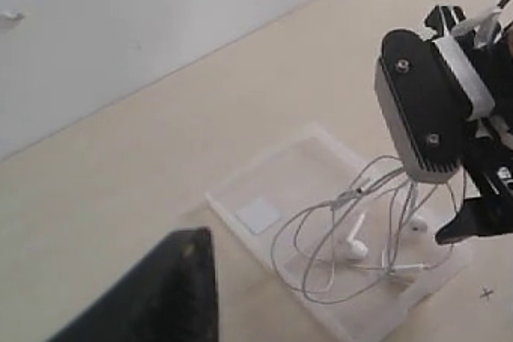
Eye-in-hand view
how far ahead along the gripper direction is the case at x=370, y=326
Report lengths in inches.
11.8
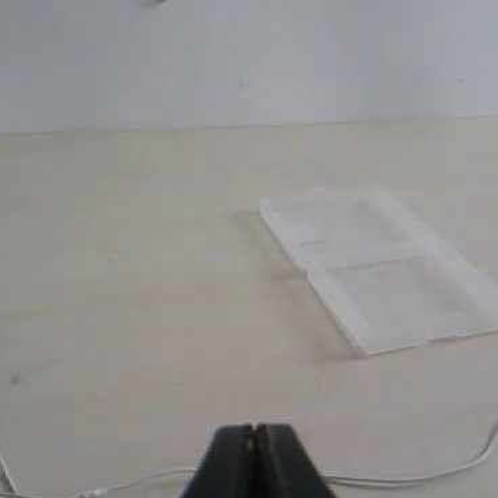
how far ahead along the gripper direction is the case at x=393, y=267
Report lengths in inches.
14.5
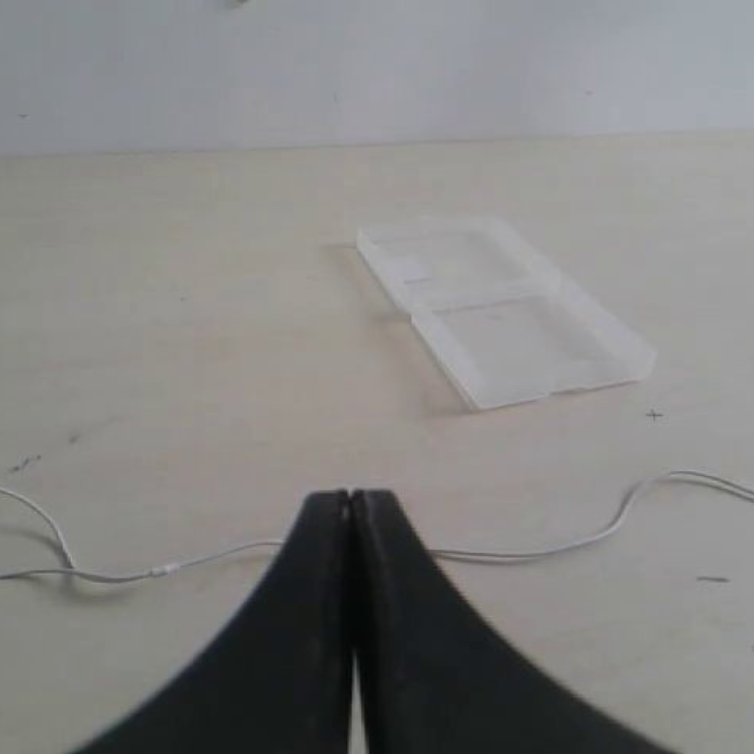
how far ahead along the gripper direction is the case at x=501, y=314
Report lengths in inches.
14.2
